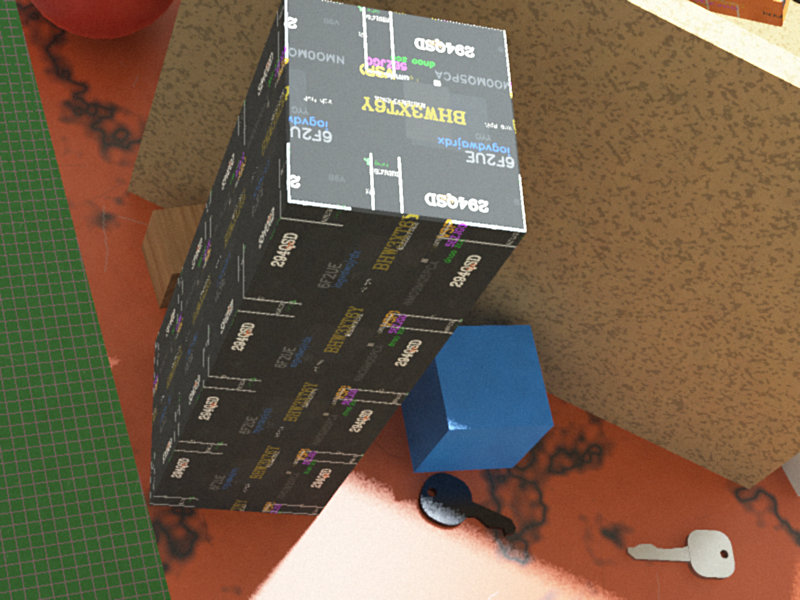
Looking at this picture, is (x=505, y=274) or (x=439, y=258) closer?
(x=439, y=258)

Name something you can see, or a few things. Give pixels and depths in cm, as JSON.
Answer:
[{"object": "key", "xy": [457, 505], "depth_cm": 60.4}, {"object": "box", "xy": [332, 253], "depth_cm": 40.8}]

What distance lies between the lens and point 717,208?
0.520 meters

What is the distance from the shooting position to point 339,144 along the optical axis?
15.67 inches

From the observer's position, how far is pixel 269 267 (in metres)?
0.413

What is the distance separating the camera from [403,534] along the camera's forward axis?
59.4cm

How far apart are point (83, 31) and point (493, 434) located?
246mm

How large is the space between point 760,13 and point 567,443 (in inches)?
7.92

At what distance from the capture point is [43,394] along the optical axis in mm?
1361

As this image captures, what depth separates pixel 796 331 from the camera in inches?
22.00

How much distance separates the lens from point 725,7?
2.104 ft

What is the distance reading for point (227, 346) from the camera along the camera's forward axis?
454mm

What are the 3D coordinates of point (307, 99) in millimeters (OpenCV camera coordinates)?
(-25, -54, 402)

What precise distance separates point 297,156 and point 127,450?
39.70 inches

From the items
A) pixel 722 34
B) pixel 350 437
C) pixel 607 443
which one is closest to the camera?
pixel 722 34

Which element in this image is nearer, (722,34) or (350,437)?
(722,34)

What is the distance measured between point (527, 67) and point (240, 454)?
0.168m

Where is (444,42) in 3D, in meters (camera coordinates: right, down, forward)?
(0.013, -0.074, 0.427)
